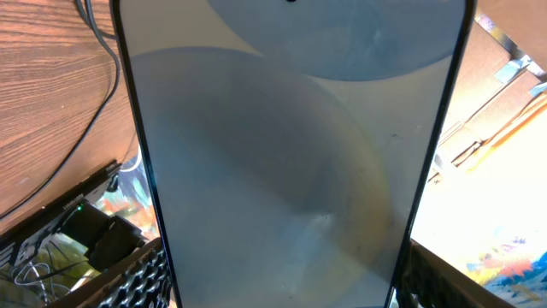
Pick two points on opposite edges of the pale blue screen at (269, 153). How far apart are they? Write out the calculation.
Real span ≈ 7.6 cm
Edges: (144, 153), (433, 153)
Span in pixels = 433 − 144 = 289 px
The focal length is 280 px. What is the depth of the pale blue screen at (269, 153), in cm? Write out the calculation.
Distance from the camera = focal length × real span ÷ span in pixels = 280 × 7.6 ÷ 289 = 7.4 cm
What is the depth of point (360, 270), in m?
0.09
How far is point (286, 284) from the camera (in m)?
0.09
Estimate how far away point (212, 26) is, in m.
0.06
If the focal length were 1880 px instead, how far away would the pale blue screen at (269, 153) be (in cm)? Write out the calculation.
Distance from the camera = focal length × real span ÷ span in pixels = 1880 × 7.6 ÷ 289 = 49.4 cm
